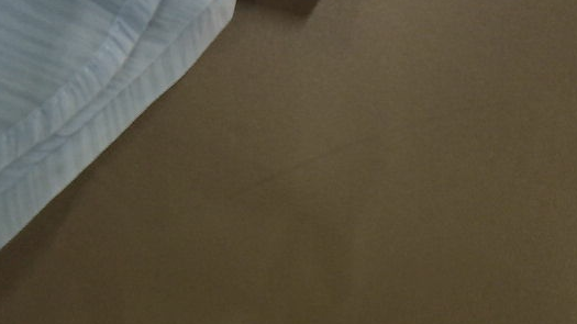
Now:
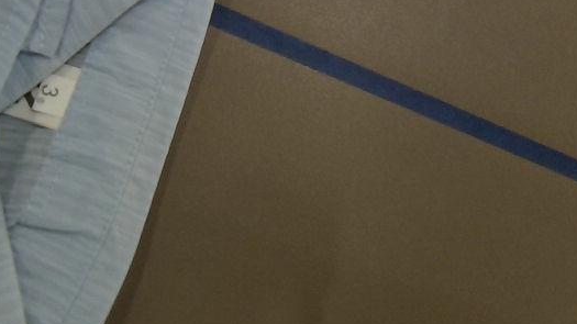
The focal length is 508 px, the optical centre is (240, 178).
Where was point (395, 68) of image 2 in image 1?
out of view
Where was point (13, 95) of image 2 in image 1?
out of view
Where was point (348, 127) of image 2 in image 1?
out of view
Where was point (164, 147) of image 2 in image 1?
out of view
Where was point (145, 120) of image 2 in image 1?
out of view
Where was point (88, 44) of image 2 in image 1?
out of view
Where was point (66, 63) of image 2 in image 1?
out of view
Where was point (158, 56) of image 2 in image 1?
out of view
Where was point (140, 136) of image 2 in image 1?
out of view
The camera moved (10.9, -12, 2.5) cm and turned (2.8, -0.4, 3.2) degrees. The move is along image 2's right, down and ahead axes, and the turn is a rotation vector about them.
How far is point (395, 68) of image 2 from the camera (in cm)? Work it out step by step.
In image 1: out of view, so can't triangulate
Depth by eye ≈ 22.4 cm
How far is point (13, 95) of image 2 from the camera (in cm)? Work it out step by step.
In image 1: out of view, so can't triangulate
Depth by eye ≈ 18.5 cm
